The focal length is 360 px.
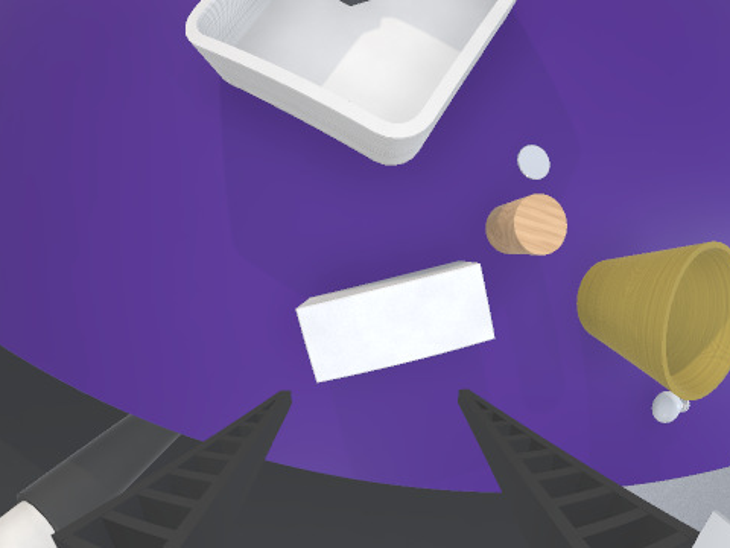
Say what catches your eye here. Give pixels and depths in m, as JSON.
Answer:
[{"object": "coin", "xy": [533, 162], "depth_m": 0.210}, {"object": "bulb", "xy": [668, 407], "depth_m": 0.199}, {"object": "cup", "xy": [695, 321], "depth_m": 0.155}, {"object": "box", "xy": [396, 320], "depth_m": 0.176}, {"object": "cylinder", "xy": [526, 226], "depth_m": 0.169}]

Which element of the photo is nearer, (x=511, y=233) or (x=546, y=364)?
(x=511, y=233)

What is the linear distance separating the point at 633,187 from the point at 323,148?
0.744 feet

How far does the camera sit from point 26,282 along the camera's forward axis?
0.740 feet

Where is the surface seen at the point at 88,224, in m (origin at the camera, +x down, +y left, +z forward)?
(-0.038, 0.215, 0.221)

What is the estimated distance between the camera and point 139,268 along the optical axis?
22.2cm

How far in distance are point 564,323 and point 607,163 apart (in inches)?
4.74

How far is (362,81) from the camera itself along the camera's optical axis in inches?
8.19

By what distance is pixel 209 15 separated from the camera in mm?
163

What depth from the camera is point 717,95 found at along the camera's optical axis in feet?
0.659

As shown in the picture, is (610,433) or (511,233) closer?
(511,233)

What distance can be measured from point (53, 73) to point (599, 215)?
485 mm

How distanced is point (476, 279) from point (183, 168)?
199mm

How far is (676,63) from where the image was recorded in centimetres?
20.1

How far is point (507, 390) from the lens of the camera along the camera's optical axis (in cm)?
22.3

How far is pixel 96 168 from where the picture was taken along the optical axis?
0.218 metres

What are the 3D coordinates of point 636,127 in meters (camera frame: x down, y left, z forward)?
(-0.115, -0.211, 0.208)
